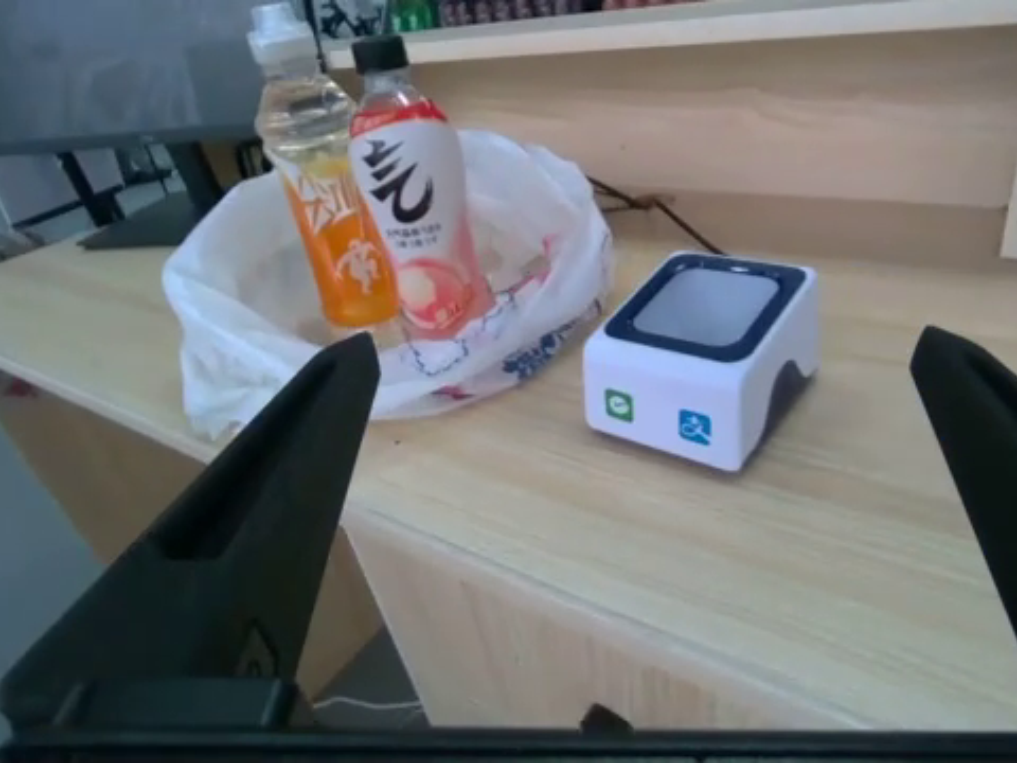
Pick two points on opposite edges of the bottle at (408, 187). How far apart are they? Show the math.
Real size ~ 6.3 cm
Endpoints: (362, 197), (464, 176)
Size in pixels = sqrt((464 - 362)**2 + (197 - 176)**2) = 104 px
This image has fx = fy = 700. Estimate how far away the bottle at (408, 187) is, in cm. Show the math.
Depth = focal length * real size / size in pixels = 700 * 6.3 / 104 = 42.4 cm
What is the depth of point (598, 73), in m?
0.72
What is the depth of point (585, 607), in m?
0.31
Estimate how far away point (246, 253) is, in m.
0.52
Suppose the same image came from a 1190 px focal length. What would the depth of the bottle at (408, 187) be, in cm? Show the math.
Depth = focal length * real size / size in pixels = 1190 * 6.3 / 104 = 72.1 cm
